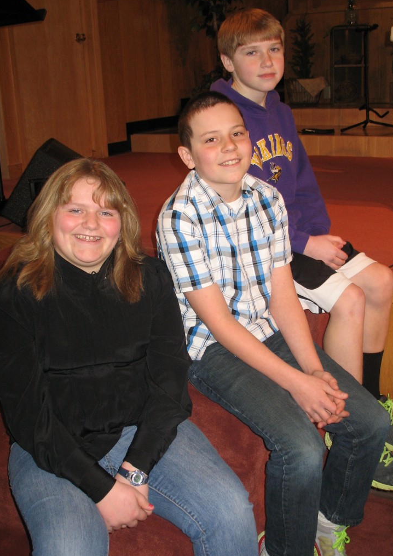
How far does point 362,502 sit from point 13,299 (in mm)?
1005

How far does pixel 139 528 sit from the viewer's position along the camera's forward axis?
1316 mm

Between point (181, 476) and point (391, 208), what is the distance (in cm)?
241

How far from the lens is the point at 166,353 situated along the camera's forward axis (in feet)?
4.36

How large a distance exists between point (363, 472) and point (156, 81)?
5.87 metres

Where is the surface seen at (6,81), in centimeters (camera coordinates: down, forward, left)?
(-160, 469, 155)

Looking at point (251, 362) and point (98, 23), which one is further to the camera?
point (98, 23)

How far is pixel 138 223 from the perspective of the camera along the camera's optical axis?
54.4 inches

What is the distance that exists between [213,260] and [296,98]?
6.69 metres

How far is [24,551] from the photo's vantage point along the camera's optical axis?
1.37 meters

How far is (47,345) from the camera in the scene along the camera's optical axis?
48.7 inches

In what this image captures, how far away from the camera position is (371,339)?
6.01ft

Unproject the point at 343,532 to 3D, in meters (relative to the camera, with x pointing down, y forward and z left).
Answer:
(0.65, 1.47, -0.38)

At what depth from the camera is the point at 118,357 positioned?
1.28 meters

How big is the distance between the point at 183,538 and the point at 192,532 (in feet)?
0.55

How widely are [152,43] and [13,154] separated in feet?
7.99

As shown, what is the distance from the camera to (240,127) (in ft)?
5.00

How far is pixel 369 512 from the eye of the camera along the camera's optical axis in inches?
69.2

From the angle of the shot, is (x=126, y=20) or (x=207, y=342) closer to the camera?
(x=207, y=342)

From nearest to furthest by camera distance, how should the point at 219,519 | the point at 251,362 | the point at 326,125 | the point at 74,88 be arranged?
the point at 219,519, the point at 251,362, the point at 74,88, the point at 326,125

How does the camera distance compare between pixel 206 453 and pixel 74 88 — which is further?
pixel 74 88

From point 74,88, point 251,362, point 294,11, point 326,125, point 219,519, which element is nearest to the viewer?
point 219,519

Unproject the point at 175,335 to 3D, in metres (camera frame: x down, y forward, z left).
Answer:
(0.14, 1.35, 0.05)
